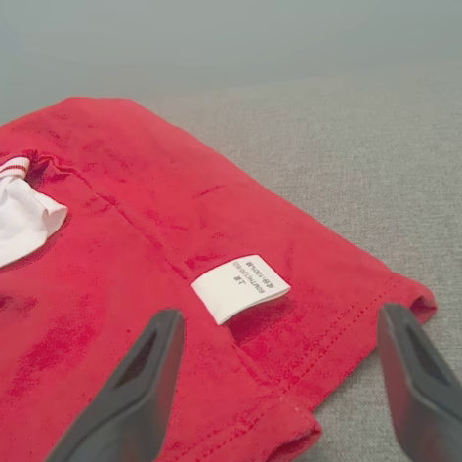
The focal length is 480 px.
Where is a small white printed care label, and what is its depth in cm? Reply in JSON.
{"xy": [241, 284], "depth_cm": 18.0}
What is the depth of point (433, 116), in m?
0.299
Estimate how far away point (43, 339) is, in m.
0.182
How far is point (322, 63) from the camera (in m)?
0.705
